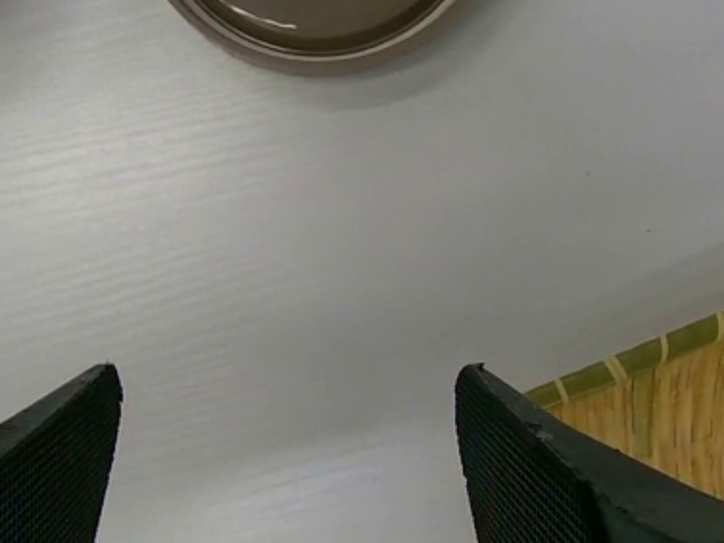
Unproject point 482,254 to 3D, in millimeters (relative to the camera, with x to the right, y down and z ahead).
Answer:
(39, -6, 248)

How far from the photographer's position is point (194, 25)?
227 mm

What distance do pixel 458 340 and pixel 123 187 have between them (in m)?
0.120

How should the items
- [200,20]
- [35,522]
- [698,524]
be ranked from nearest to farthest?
[698,524], [35,522], [200,20]

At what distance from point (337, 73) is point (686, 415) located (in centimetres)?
14.9

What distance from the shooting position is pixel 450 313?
0.819 feet

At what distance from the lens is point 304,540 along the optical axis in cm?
25.6

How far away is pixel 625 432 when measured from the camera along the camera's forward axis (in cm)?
23.2

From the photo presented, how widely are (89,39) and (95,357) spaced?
0.104 m

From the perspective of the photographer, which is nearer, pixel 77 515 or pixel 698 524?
pixel 698 524

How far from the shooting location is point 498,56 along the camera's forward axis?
242mm

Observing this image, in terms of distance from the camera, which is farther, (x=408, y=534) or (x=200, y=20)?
(x=408, y=534)

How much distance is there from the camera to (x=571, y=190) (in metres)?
0.247

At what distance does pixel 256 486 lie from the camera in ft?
0.829

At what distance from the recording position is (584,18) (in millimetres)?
242

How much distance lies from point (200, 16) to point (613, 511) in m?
0.192

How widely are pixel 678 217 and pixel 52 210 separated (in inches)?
7.99

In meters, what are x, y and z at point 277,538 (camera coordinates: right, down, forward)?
(-0.029, 0.092, 0.255)

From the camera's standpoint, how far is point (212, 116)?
239 millimetres

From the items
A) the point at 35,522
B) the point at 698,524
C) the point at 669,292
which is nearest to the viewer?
the point at 698,524

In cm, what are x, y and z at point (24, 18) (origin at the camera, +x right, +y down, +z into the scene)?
(-10.8, -8.1, 23.3)

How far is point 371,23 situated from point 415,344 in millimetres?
102

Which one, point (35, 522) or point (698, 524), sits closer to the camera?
point (698, 524)
